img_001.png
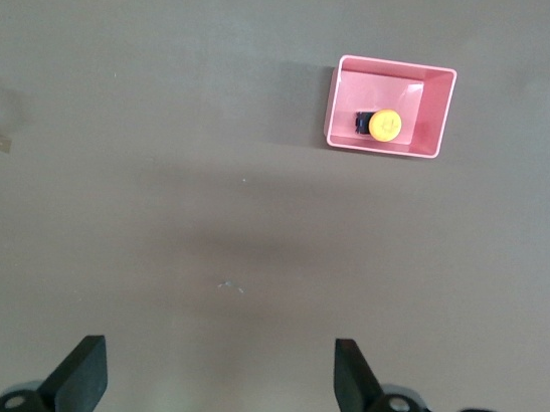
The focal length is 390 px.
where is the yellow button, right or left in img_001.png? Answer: right
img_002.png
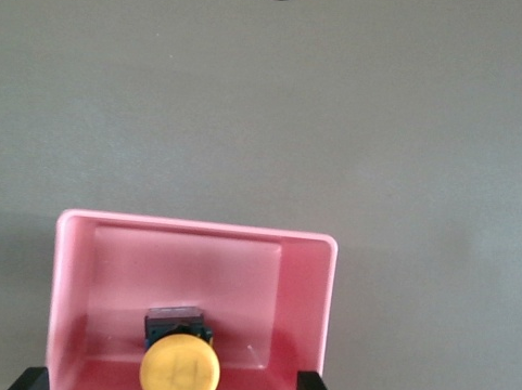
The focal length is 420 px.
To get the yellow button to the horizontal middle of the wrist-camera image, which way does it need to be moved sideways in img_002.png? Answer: right
